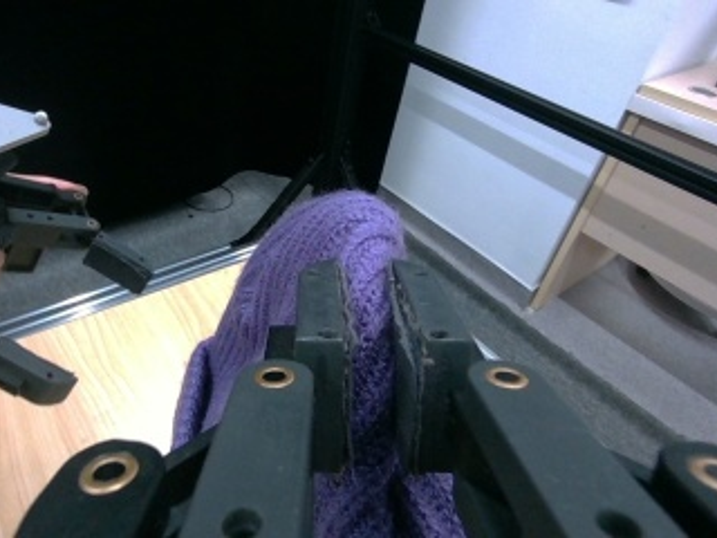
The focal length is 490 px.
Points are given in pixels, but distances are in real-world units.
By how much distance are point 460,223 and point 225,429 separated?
5.615 ft

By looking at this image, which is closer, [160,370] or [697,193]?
[160,370]

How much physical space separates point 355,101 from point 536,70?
506 mm

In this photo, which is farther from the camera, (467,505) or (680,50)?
(680,50)

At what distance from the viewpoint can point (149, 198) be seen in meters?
1.552

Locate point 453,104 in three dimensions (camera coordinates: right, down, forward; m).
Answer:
(0.298, -0.521, 1.566)

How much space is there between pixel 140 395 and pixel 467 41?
52.81 inches

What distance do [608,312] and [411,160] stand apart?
2.757 feet

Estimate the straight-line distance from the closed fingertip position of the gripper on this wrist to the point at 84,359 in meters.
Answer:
0.517

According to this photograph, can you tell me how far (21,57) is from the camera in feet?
3.568

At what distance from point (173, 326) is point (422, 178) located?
53.02 inches

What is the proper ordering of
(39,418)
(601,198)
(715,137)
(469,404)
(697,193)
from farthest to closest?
(601,198) → (715,137) → (697,193) → (39,418) → (469,404)

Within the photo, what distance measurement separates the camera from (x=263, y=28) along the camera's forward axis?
4.763 ft

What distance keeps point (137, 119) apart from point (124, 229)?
42.0 cm

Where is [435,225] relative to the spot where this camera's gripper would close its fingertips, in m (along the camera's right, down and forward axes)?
(0.276, -0.167, 1.683)

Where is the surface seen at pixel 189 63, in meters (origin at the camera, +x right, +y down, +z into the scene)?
(-0.490, -0.593, 1.368)

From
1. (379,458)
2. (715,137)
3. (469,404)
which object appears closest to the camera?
(469,404)

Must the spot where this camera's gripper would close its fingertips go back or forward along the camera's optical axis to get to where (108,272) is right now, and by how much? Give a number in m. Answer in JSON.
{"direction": "forward", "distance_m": 0.174}

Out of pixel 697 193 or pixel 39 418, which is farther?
pixel 697 193

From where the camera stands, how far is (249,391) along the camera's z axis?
0.066m

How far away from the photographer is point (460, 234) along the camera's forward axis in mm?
1737

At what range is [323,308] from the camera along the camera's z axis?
0.086 metres

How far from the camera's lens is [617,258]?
191.0cm

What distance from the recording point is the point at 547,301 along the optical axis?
1.651 meters

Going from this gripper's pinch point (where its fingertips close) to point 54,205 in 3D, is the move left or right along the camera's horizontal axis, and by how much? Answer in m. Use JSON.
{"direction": "left", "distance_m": 0.175}

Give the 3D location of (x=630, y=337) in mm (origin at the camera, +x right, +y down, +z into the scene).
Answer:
(846, 214, 1581)

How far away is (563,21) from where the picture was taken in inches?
48.16
